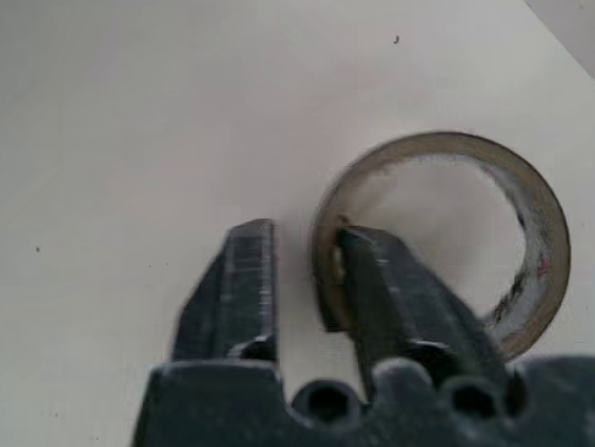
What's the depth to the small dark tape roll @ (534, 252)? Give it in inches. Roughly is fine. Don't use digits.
Four inches
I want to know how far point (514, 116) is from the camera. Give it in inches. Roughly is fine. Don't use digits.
Five inches
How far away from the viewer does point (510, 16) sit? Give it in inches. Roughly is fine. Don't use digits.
Six inches
